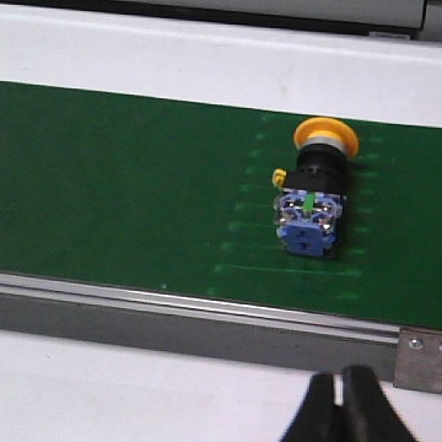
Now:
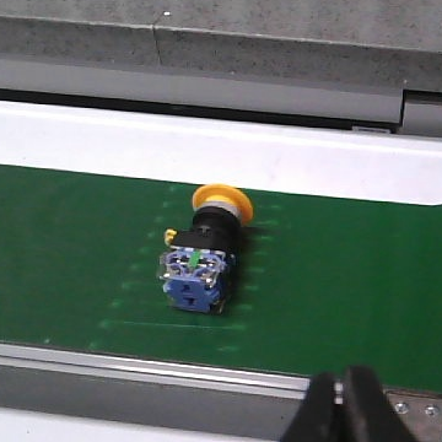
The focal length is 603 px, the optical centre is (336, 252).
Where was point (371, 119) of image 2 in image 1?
[390, 24]
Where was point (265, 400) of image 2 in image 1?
[279, 333]
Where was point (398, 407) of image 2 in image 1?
[412, 342]
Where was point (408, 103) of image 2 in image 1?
[430, 6]
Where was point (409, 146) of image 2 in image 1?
[431, 55]
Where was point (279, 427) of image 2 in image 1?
[293, 356]
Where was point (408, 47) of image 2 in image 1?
out of view
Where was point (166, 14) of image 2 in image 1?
out of view
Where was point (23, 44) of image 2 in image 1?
out of view
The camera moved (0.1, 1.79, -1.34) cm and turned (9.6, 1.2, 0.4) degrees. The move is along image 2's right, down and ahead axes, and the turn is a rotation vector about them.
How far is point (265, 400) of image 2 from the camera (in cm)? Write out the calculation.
Match in image 1: (279, 333)
Lens distortion: small
Corrected for the turn = (279, 333) rotated by (-9.6, -1.2, -0.4) degrees = (265, 440)
Disparity in y = 440 - 400 = 40 px
Pixels from centre = 440 - 252 = 188 px
Depth = (focal length * move down - pixels from centre * move ahead) / disparity = (603 * 1.79 - 188 * (-1.34)) / 40 = (1079.37 - (-251.92)) / 40 = 1331.29 / 40 = 33.3 cm
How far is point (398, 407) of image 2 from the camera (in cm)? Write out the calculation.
Match in image 1: (412, 342)
Lens distortion: small
Corrected for the turn = (412, 342) rotated by (-9.6, -1.2, -0.4) degrees = (403, 448)
Disparity in y = 448 - 407 = 41 px
Pixels from centre = 448 - 252 = 196 px
Depth = (focal length * move down - pixels from centre * move ahead) / disparity = (603 * 1.79 - 196 * (-1.34)) / 41 = (1079.37 - (-262.64)) / 41 = 1342.01 / 41 = 32.7 cm
